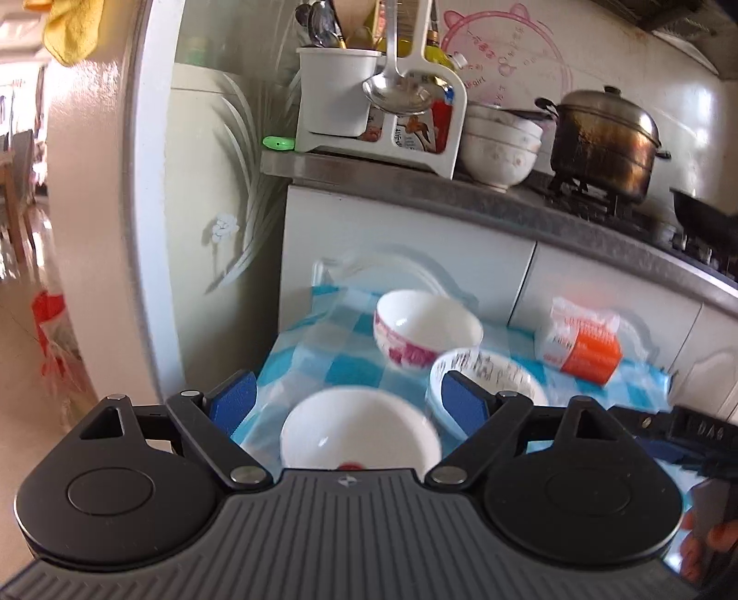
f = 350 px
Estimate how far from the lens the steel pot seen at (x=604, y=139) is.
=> 48 cm.
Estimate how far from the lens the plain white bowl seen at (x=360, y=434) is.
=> 26 cm.
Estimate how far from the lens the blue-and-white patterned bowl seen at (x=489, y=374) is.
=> 33 cm.
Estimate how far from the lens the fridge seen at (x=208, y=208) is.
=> 49 cm.
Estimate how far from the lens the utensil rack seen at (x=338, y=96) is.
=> 40 cm.
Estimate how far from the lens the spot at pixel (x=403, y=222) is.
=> 50 cm.
